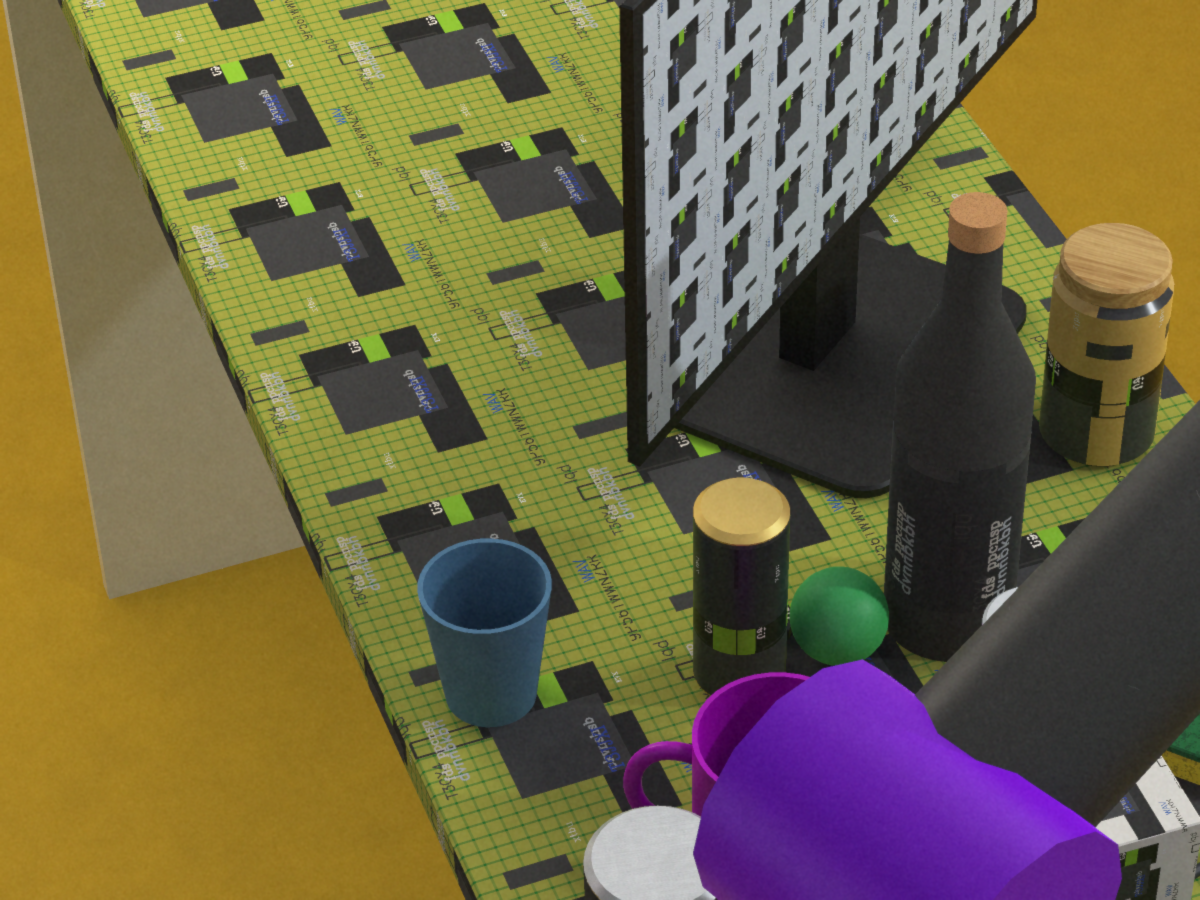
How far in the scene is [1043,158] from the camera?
11.811ft

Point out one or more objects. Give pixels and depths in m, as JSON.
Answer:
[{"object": "monitor", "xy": [778, 214], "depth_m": 1.883}, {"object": "bottle", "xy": [959, 447], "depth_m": 1.764}]

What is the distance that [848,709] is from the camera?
39.76 inches

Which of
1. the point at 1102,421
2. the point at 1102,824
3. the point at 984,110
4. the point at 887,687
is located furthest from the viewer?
the point at 984,110

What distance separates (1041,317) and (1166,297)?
0.186 metres

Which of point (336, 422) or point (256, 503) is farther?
point (256, 503)

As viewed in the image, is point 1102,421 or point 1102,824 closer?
point 1102,824

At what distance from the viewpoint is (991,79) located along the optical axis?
12.170ft

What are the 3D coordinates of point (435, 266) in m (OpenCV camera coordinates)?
(-0.108, -0.121, 2.149)

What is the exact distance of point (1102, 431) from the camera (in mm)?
1968

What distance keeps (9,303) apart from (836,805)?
2572mm

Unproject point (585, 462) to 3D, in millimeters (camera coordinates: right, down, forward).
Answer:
(-9, 8, 2007)

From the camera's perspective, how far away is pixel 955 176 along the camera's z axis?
7.248ft

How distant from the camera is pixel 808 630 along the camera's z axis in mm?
1846

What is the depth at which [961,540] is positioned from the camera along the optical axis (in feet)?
5.941

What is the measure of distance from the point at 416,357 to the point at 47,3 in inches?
29.25

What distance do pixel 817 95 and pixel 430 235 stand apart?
1.276 ft

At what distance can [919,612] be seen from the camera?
1.858m
